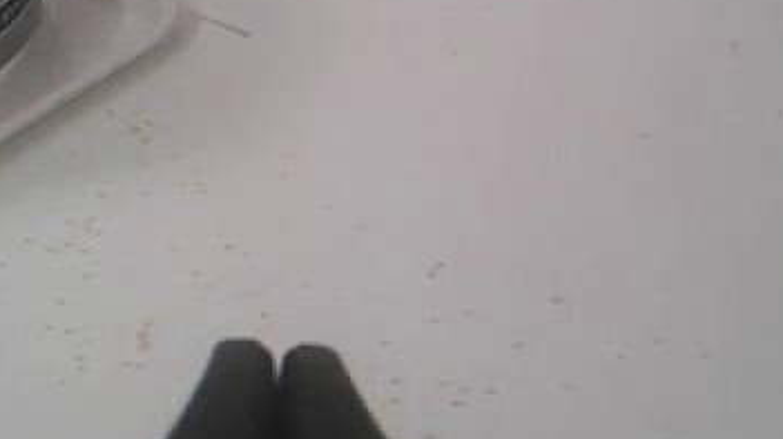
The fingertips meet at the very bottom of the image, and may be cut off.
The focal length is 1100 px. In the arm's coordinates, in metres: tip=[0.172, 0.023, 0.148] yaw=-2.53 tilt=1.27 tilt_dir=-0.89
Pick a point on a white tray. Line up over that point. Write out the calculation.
White tray: at (103, 23)
Spot straight below the gripper: below the picture
Offset right in the picture ≈ -0.109 m
Offset up in the picture ≈ 0.354 m
Picture right, in the arm's axes = (cos(yaw), sin(yaw)) = (cos(-2.53), sin(-2.53)) = (-0.819, -0.574)
Picture up, in the arm's axes = (-sin(yaw), cos(yaw)) = (0.574, -0.819)
Move = offset right × picture right + offset up × picture up = -0.109 × (-0.819, -0.574) + 0.354 × (0.574, -0.819) = (0.292, -0.227) m
New position = tip + move = (0.172, 0.023) + (0.292, -0.227) = (0.464, -0.204) m
Distance to move = √(0.292² + (-0.227)²) = 0.370 m
Already lined up (within 0.02 m)? 0.370 ≥ 0.02, so no
